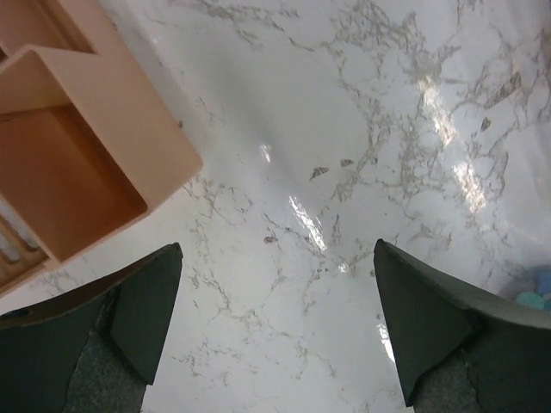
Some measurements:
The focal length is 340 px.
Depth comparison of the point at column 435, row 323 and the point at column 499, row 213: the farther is the point at column 499, row 213.
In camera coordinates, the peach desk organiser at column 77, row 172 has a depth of 209 millimeters.
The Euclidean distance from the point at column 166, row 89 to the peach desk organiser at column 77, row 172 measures 77 millimeters.
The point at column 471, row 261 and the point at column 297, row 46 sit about 198 millimeters from each other.
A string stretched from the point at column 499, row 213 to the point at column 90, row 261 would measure 314 millimeters.
